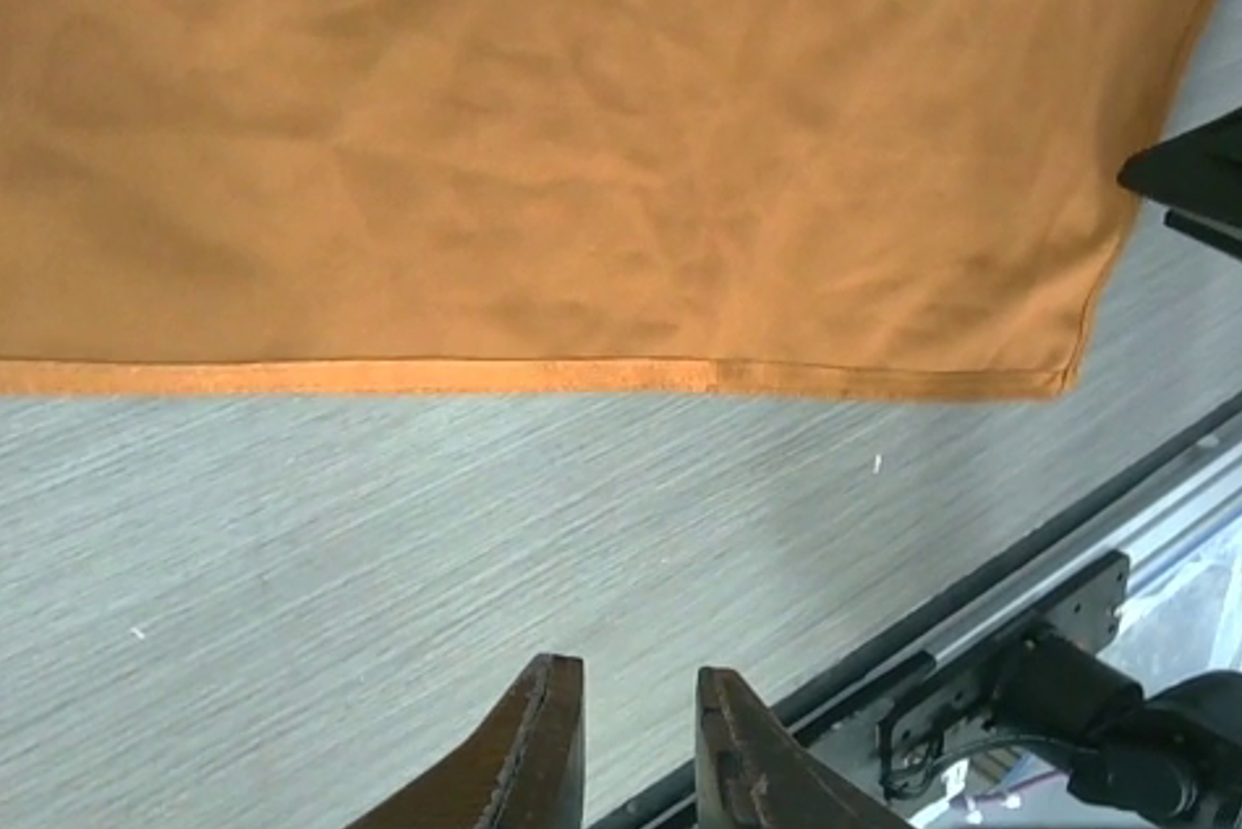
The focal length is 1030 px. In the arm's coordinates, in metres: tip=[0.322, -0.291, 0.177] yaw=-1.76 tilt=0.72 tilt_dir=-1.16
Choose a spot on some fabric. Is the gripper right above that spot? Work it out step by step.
Fabric: pixel (764, 152)
Going straight down, the gripper lands at: (267, 371)
Error right in the picture ≈ 0.166 m
Error up in the picture ≈ 0.042 m
Picture right, in the arm's axes = (cos(yaw), sin(yaw)) = (cos(-1.76), sin(-1.76)) = (-0.188, -0.982)
Picture up, in the arm's axes = (-sin(yaw), cos(yaw)) = (0.982, -0.188)
Move = error right · picture right + error up · picture up = 0.166 · (-0.188, -0.982) + 0.042 · (0.982, -0.188) = (0.010, -0.171) m
Target = tip + move = (0.322, -0.291) + (0.010, -0.171) = (0.332, -0.462) m
Distance to move = √(0.010² + (-0.171)²) = 0.171 m
Lined up (within 0.02 m)? 0.171 ≥ 0.02, so no
